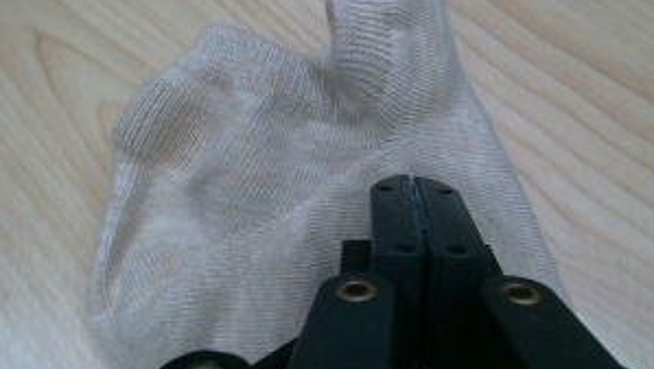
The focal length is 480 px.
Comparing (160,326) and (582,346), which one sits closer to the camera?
(582,346)

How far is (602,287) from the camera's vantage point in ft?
0.360

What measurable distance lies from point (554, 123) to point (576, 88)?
0.016m

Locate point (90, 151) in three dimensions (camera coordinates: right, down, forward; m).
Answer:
(-0.059, -0.008, 0.125)

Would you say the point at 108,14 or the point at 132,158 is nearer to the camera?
the point at 132,158

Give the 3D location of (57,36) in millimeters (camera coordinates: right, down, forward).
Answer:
(-75, -42, 142)

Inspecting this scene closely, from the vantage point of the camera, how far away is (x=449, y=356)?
73mm

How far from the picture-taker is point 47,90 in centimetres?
13.3

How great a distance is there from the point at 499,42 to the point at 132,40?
4.29 inches

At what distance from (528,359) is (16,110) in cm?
13.5

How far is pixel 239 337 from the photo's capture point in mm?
89

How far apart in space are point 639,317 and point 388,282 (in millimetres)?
77

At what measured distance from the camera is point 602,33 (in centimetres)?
14.8

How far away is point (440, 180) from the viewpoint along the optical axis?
99 millimetres

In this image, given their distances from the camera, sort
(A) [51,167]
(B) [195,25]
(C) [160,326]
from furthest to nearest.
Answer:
(B) [195,25] > (A) [51,167] > (C) [160,326]

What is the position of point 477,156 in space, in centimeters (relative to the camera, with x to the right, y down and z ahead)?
(3.2, -0.6, 10.0)

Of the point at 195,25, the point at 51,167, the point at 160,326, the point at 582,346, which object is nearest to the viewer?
the point at 582,346

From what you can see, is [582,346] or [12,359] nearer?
[582,346]

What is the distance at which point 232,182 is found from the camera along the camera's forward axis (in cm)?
9.8

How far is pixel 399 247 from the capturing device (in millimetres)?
76

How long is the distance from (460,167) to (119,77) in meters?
0.096

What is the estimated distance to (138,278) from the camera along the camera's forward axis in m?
0.092
